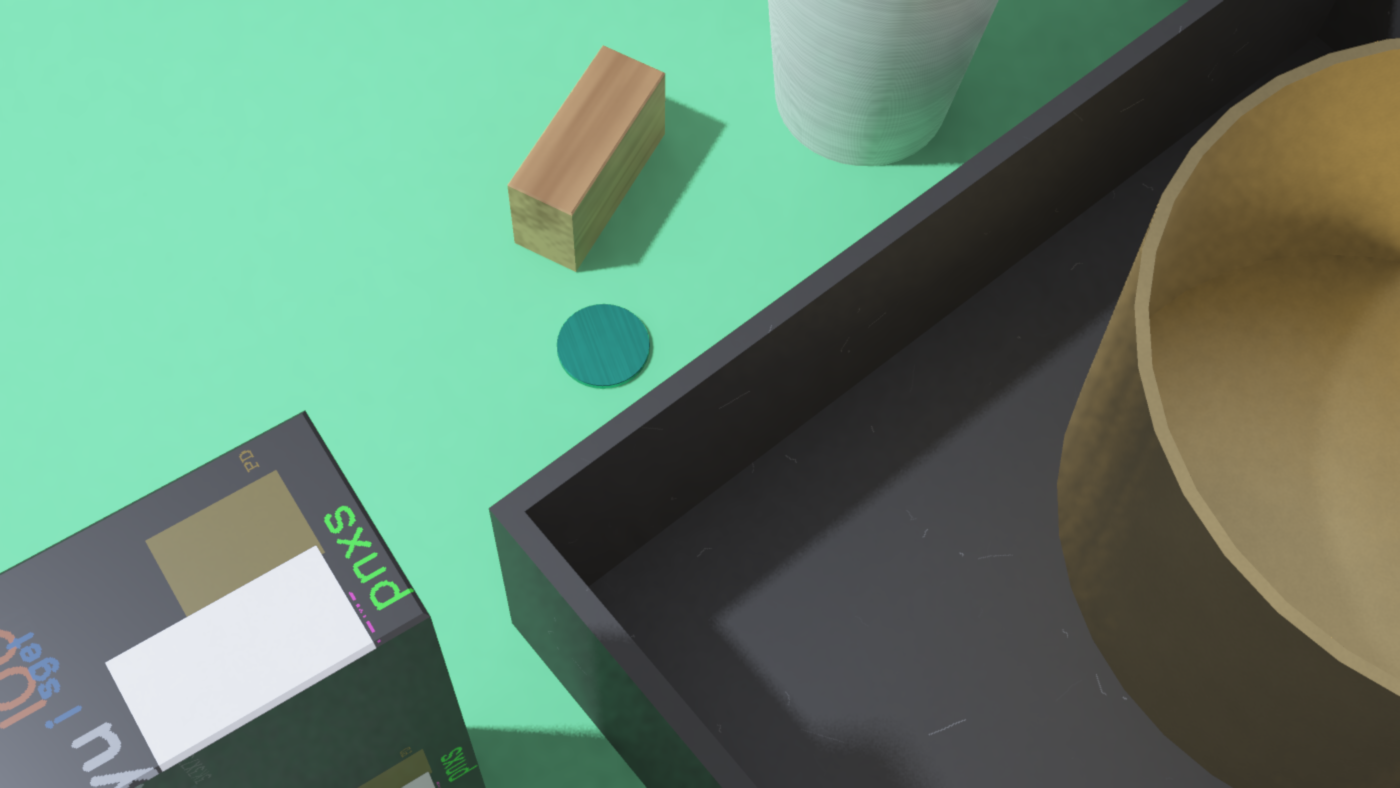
### nearer the camera? the coin seen at 603,346 or the point at 1250,579
The point at 1250,579 is nearer.

### How far does the block seen at 588,158 lie from the point of view of this shot (metres)?
I'd estimate 0.484 metres.

### Give an estimate of the distance between the coin seen at 603,346 and the point at 1250,579. Measure in metres.
roughly 0.193 metres

